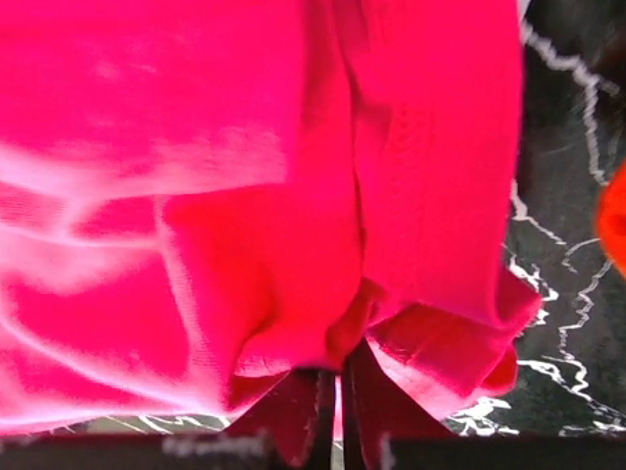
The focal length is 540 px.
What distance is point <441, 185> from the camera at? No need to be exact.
4 in.
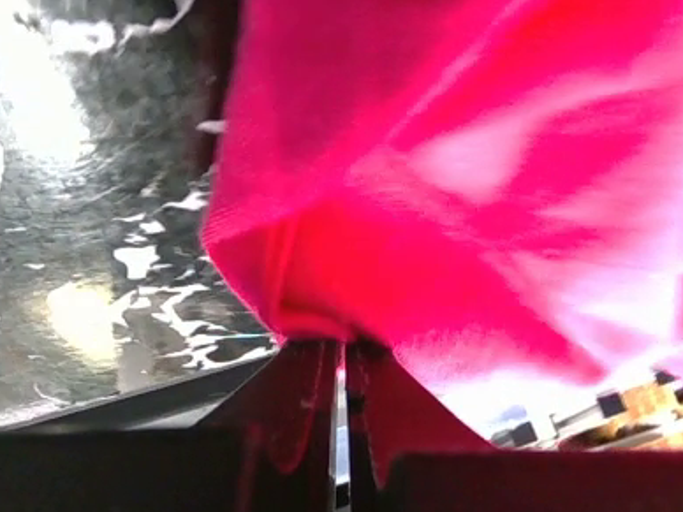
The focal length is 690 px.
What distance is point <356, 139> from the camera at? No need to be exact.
4 in.
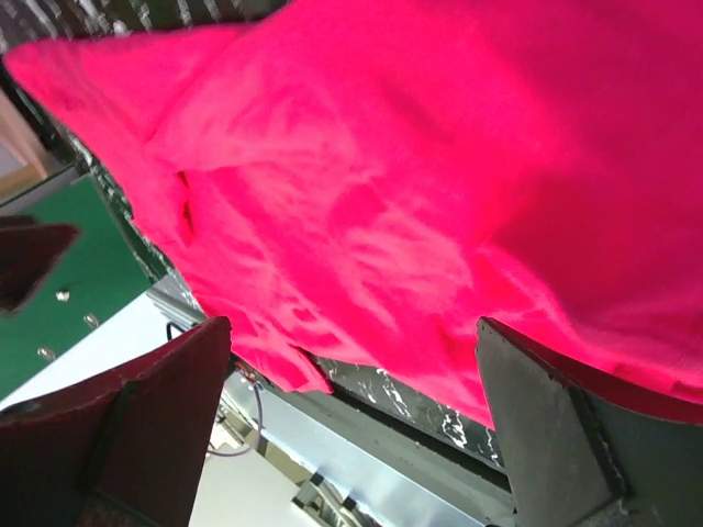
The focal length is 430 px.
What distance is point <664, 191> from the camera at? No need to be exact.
4 in.
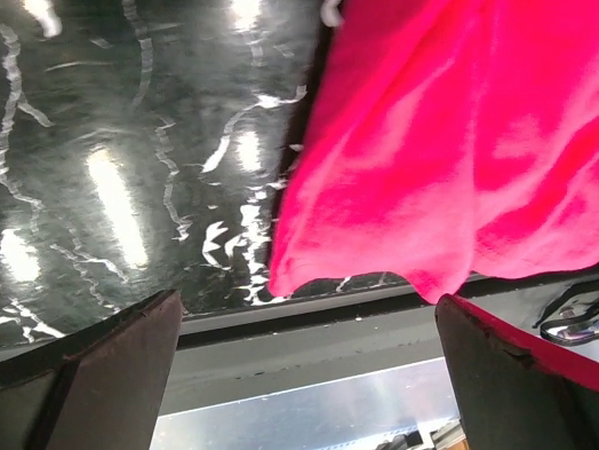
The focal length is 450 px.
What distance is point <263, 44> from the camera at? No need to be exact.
6 in.
